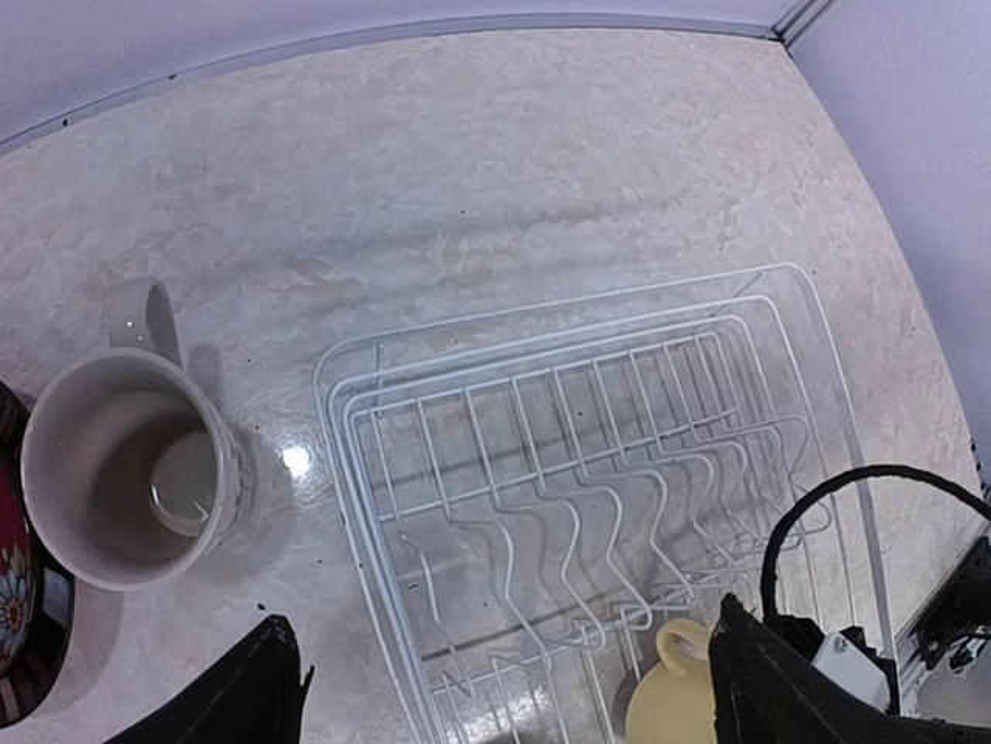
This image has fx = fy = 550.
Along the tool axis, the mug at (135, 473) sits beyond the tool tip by 148mm.
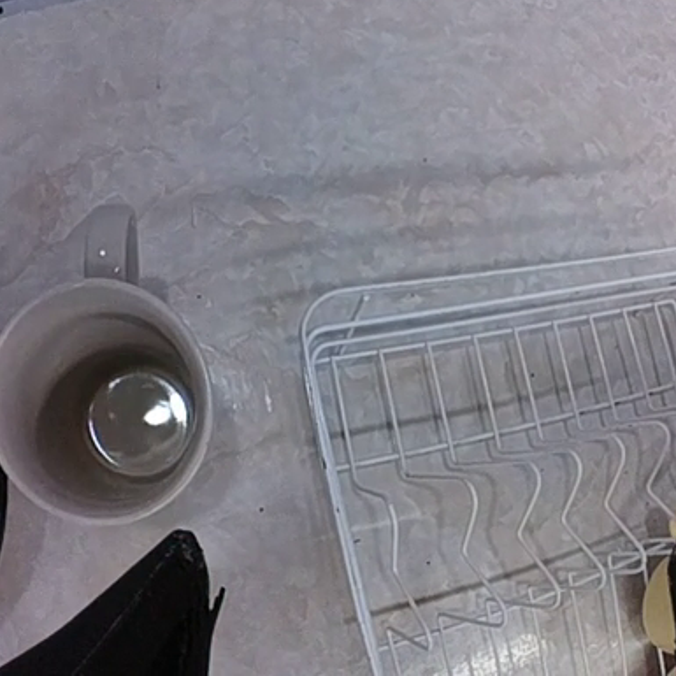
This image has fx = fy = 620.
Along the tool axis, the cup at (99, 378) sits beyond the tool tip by 185mm.
